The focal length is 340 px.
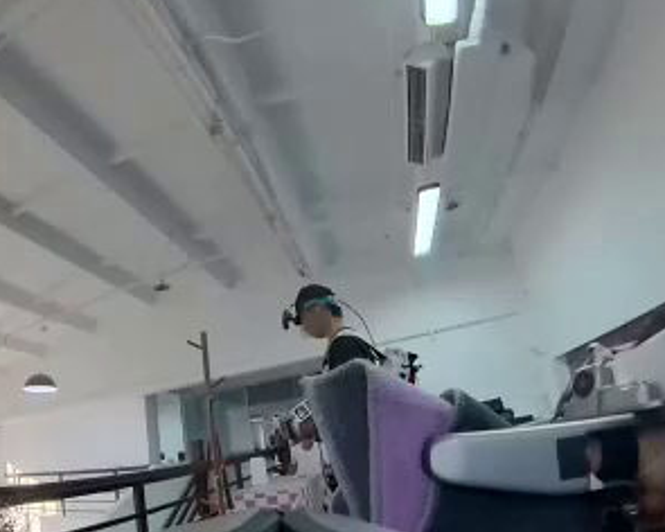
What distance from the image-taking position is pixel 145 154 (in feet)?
9.615

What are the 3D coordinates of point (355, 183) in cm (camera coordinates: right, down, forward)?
(25.1, -90.1, 382.6)

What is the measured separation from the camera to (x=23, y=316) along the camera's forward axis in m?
4.401

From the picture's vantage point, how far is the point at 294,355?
4.808 metres

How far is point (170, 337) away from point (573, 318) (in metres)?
5.693

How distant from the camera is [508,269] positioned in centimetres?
487.1

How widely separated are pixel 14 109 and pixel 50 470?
244.16 inches

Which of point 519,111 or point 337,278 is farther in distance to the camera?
point 337,278

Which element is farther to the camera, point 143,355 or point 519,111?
point 143,355

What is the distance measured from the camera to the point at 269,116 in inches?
112.05

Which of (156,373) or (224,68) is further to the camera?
(156,373)

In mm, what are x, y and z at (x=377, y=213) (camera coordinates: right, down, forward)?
(561, -664, 4371)

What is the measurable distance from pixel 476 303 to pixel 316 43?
378.0cm

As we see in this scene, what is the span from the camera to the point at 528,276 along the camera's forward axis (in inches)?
178.83

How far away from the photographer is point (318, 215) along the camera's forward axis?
13.821 ft

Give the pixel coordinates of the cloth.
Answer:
(388,449)

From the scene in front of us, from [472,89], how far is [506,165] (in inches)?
50.91

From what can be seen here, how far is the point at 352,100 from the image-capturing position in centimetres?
285.7
